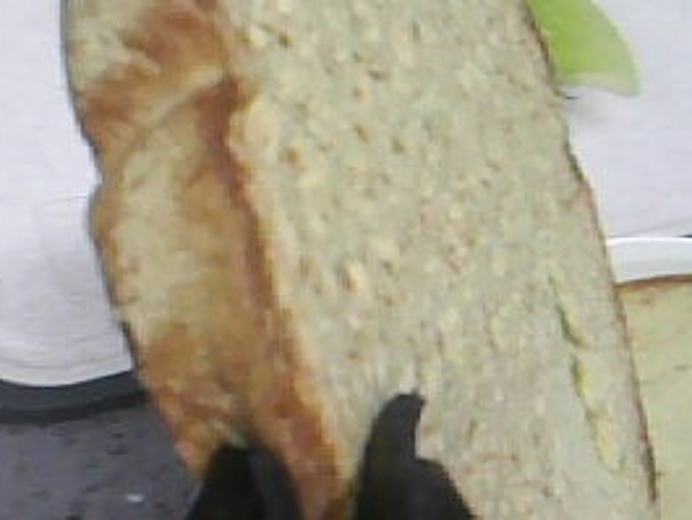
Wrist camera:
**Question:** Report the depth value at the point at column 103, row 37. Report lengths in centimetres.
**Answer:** About 12.7 cm

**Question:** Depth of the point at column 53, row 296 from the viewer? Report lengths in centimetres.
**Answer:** About 28.2 cm

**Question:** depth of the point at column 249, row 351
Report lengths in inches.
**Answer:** About 4.5 in

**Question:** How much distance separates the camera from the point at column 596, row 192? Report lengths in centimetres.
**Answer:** About 34.3 cm

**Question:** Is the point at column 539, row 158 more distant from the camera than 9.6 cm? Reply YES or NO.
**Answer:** YES

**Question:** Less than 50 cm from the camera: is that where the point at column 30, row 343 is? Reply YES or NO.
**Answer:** YES

